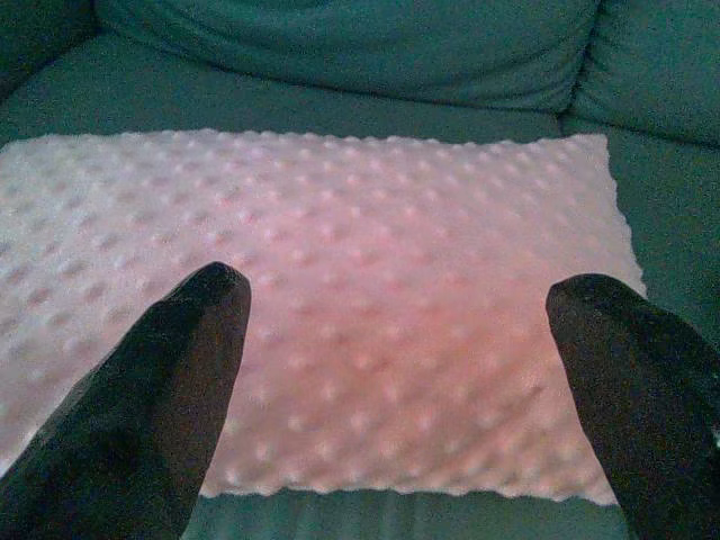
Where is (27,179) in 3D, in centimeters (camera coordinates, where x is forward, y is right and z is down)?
(20.9, -15.7, -4.0)

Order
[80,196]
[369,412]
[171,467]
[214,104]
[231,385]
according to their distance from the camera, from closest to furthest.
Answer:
1. [171,467]
2. [231,385]
3. [369,412]
4. [80,196]
5. [214,104]

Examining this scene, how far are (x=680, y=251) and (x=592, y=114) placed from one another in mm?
176

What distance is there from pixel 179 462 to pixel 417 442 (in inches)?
4.53

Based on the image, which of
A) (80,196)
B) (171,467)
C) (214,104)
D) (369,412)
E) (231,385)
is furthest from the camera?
(214,104)

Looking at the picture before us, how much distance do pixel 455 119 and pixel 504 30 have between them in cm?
8.3

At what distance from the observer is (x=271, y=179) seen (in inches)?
8.24

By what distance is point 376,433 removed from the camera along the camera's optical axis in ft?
0.541

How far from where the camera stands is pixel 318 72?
40.6 cm

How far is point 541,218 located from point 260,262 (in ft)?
0.457

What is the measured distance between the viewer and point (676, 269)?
33.2cm

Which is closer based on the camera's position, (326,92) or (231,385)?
(231,385)

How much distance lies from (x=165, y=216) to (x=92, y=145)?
3.12 inches

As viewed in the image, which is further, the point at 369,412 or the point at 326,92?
the point at 326,92

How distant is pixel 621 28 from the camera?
15.82 inches

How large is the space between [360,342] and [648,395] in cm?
10.9

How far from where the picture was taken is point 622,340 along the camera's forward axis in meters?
0.075

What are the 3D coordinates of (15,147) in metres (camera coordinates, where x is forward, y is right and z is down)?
(0.231, -0.180, -0.061)

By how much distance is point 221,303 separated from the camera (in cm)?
8.4

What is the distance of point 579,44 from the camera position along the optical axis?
0.422 meters

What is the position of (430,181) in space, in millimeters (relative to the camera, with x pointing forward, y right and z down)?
(225, 33, -42)

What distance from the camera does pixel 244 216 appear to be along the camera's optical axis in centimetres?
19.3
